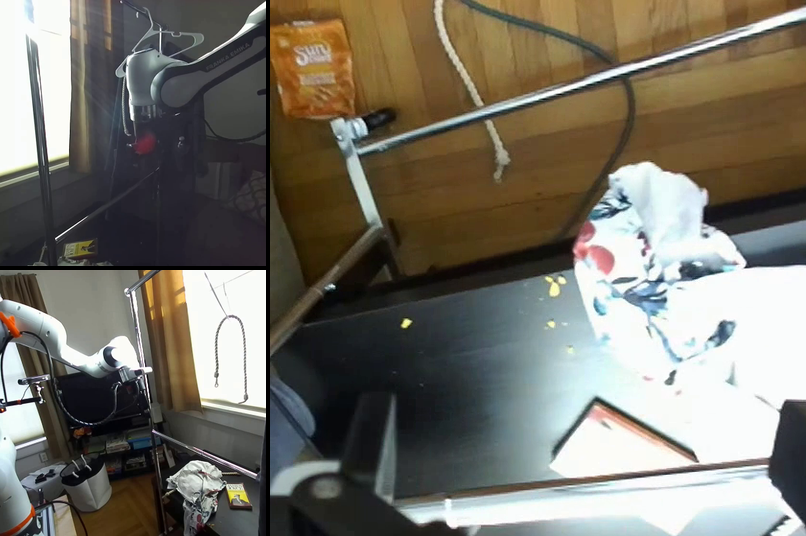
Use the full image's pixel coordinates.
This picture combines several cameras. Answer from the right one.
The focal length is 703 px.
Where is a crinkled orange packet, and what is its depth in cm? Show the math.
Position in the image: (310, 68)
Endpoints: (273, 75), (353, 65)
Span in pixels = sqrt((353 - 273)^2 + (75 - 65)^2) = 81 px
True span ≈ 14.3 cm
Distance = focal length * true span / span in pixels = 703 * 14.3 / 81 = 124.1 cm
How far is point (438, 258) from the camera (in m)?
1.296
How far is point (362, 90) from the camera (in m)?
1.184
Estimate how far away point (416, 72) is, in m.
1.151
